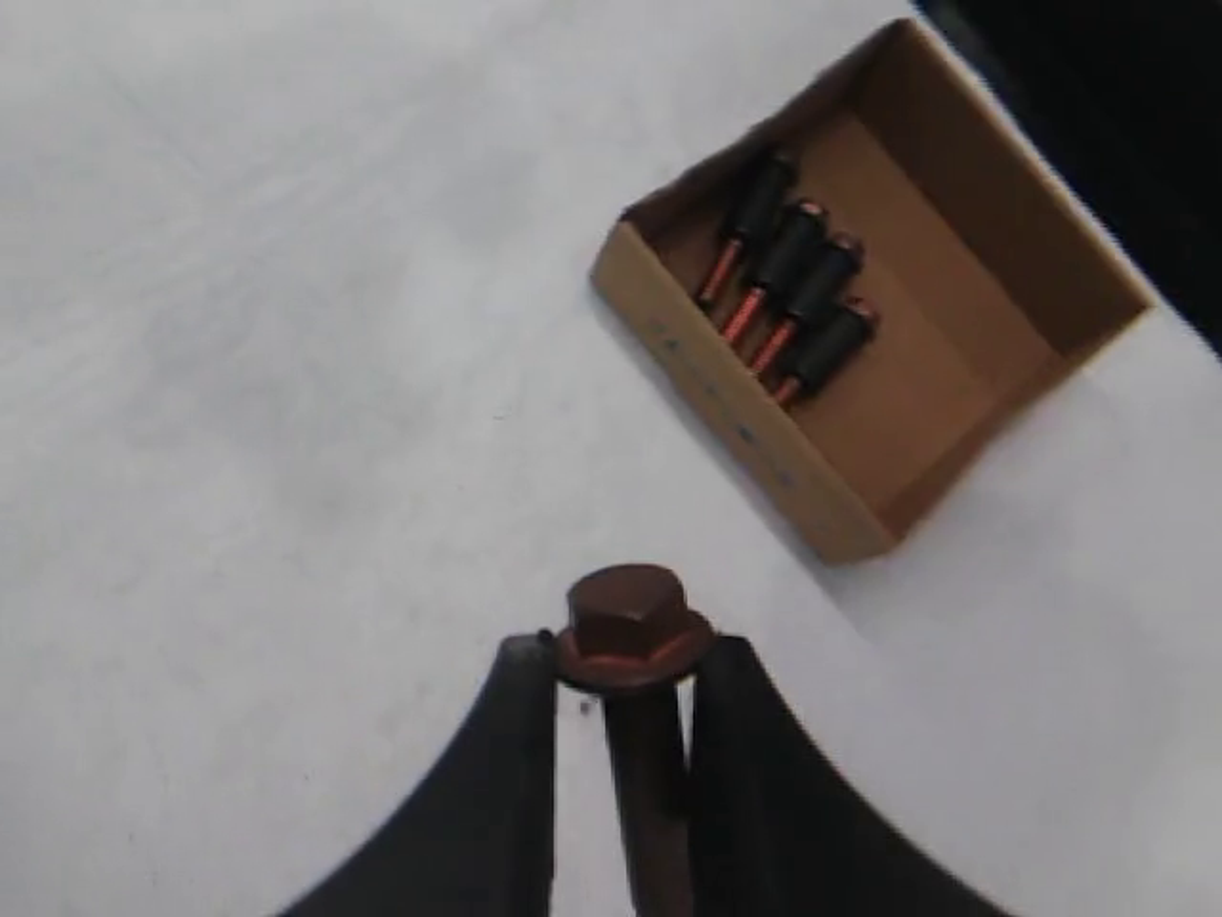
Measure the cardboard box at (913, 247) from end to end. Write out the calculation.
True span ≈ 15.9 cm
Edge pixels: (706, 423), (1028, 150)
Span in the image = sqrt((1028 - 706)^2 + (423 - 150)^2) = 422 px
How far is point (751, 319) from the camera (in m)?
0.356
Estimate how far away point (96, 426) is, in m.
0.308
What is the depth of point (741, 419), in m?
0.324
